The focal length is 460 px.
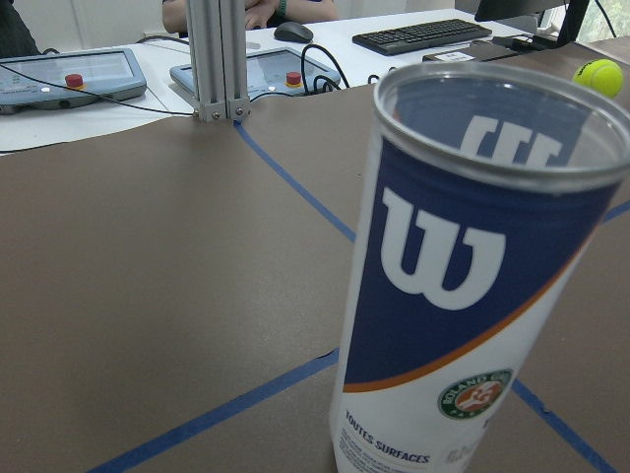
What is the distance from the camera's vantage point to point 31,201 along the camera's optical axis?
0.44 meters

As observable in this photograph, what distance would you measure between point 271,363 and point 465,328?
0.644 feet

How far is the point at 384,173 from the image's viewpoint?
127 millimetres

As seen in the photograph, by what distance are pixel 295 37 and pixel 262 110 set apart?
0.69 meters

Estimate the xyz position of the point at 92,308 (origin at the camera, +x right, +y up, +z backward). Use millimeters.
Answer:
(-166, -52, -340)

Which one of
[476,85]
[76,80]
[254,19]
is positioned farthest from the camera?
[254,19]

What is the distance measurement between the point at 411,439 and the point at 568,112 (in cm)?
13.2

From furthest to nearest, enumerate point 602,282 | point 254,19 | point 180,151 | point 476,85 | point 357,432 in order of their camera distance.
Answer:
point 254,19 → point 180,151 → point 602,282 → point 357,432 → point 476,85

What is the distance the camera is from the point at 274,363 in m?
0.31

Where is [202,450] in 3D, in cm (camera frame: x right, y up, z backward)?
(-6.5, -12.2, -26.2)

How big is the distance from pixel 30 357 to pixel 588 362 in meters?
0.39

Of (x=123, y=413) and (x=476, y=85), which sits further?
(x=123, y=413)

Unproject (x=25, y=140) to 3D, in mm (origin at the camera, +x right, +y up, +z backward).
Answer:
(-458, 155, -720)

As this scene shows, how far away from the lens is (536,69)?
830 mm

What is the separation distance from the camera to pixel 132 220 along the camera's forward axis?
1.394ft

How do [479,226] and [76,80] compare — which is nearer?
[479,226]

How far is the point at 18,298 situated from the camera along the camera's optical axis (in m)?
0.34

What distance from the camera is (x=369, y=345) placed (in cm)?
16.8

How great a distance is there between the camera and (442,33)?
1.30 m

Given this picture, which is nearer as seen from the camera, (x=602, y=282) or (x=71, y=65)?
(x=602, y=282)

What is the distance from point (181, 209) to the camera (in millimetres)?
441

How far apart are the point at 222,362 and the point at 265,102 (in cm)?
43.1

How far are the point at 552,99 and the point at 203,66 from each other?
466mm
